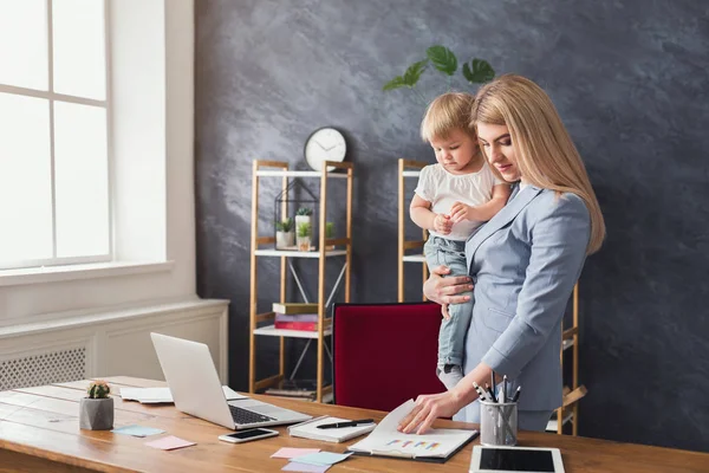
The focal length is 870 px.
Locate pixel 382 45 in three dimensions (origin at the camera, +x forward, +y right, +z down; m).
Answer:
(4.88, 0.16, -1.07)

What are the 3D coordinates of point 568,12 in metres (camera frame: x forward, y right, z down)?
(4.42, 1.09, -1.14)

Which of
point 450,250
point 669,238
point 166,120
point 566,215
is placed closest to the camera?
point 566,215

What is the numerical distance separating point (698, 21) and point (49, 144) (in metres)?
3.39

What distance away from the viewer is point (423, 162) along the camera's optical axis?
15.3 ft

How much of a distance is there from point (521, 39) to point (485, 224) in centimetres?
221

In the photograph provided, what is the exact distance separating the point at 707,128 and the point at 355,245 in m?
1.97

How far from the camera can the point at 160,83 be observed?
16.9 ft

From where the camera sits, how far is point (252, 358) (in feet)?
16.4

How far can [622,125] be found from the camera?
170 inches

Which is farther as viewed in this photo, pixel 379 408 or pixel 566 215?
pixel 379 408

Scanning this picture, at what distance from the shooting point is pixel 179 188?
5.29m

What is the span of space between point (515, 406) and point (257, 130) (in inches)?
137

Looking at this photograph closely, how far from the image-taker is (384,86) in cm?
451

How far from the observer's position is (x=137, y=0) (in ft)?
16.9

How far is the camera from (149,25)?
5.14m

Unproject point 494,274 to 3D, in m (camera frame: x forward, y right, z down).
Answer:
(2.29, 0.37, 0.10)

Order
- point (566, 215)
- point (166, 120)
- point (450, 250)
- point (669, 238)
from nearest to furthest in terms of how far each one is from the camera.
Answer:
point (566, 215) < point (450, 250) < point (669, 238) < point (166, 120)

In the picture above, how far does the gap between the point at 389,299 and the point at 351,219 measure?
509mm

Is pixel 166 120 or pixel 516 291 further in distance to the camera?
pixel 166 120

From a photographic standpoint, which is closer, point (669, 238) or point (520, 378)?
point (520, 378)

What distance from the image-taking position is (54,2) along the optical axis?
4.80 meters

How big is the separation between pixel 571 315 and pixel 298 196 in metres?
1.72
